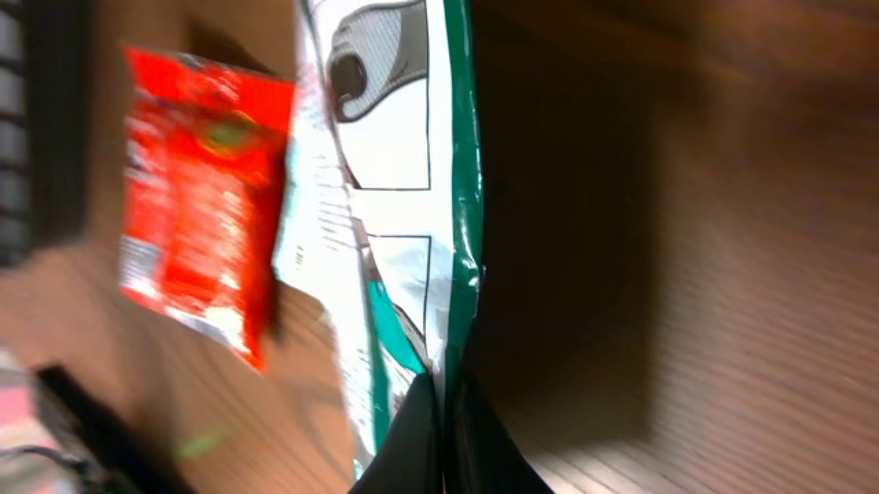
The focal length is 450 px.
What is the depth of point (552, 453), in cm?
18.8
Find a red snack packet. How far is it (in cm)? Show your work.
Location: (209, 118)
Edge pixels: (185, 323), (211, 63)
Apparent size = √((211 − 185)² + (323 − 63)²) = 261 px
Actual size ≈ 14.6 cm
Distance from the camera = focal length × actual size / apparent size = 450 × 14.6 / 261 = 25.2 cm
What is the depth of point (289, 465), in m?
0.287
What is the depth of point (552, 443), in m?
0.187
